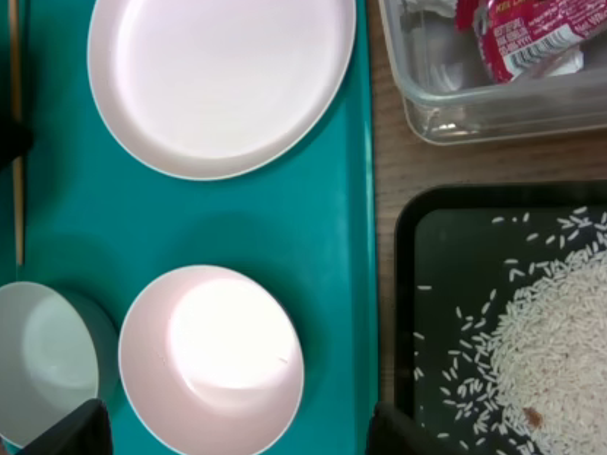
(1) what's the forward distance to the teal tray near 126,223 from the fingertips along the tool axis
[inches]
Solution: I'd say 10.2 inches.
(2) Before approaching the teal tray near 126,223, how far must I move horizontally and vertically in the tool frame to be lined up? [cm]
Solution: Move the gripper 8.4 centimetres left and 5.6 centimetres down.
